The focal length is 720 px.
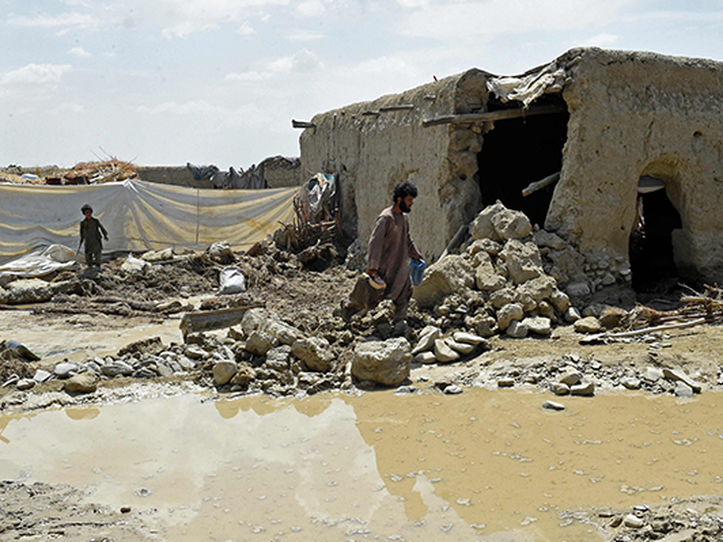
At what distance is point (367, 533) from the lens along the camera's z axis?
369cm

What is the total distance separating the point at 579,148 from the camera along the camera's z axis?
7801 mm

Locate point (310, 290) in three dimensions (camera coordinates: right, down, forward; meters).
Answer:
(-0.77, 0.29, 11.02)

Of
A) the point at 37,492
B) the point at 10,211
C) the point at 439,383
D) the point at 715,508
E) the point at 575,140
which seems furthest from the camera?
the point at 10,211

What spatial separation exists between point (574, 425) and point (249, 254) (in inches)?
341

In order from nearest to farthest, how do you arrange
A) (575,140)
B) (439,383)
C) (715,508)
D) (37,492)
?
(715,508) → (37,492) → (439,383) → (575,140)

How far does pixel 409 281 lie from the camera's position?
7312 millimetres

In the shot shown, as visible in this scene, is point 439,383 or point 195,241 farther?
point 195,241

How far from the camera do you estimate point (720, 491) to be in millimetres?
3872

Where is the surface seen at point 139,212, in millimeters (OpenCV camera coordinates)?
(-3974, -1048, 13225)

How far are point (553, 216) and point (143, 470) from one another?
5.31 metres

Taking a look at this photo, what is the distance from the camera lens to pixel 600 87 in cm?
775

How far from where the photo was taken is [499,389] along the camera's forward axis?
5.89 meters

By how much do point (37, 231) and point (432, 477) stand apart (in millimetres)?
10227

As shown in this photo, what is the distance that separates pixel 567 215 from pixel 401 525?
510 centimetres

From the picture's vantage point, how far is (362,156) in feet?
39.7

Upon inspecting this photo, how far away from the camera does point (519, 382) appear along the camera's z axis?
5.94 m

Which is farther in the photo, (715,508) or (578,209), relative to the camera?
(578,209)

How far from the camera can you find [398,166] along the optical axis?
414 inches

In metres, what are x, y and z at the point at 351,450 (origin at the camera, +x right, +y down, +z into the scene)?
(-0.07, 1.20, 4.84)

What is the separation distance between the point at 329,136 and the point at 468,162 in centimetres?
520

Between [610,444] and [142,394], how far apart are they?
12.3ft

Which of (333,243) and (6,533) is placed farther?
(333,243)
